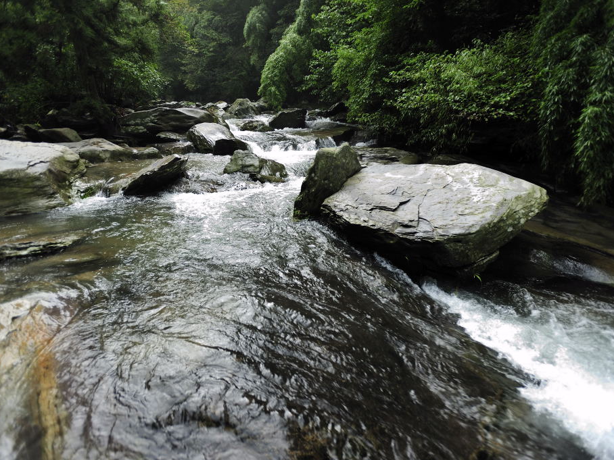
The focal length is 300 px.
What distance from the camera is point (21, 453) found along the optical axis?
1.58m

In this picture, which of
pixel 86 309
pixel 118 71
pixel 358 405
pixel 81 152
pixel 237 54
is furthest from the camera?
pixel 237 54

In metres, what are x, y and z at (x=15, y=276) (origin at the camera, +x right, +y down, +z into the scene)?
(-2.98, 0.48, 3.17)

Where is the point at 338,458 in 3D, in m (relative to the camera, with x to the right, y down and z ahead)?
(0.18, 1.27, 1.64)

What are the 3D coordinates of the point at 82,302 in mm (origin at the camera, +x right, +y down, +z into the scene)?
(-2051, 664, 2809)

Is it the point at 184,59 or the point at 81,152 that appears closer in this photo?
the point at 81,152

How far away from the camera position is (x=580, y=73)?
403cm

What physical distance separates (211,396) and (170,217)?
4106mm

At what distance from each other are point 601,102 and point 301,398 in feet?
16.8

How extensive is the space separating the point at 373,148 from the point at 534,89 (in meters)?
4.41

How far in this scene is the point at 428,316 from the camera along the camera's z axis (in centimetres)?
315

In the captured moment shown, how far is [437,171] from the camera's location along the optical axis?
15.4 feet

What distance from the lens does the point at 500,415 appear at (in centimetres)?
208

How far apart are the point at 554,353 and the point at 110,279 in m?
4.45

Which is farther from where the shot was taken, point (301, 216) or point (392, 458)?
point (301, 216)

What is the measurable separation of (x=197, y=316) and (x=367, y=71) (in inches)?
370

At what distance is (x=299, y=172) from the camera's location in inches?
319

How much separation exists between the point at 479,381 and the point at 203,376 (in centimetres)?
215

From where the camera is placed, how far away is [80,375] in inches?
79.8

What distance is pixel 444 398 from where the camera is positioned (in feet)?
7.16

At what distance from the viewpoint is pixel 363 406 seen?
199cm

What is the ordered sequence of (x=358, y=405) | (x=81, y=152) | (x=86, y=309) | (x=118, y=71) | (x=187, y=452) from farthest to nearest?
(x=118, y=71), (x=81, y=152), (x=86, y=309), (x=358, y=405), (x=187, y=452)

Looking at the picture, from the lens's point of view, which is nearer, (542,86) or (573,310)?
(573,310)
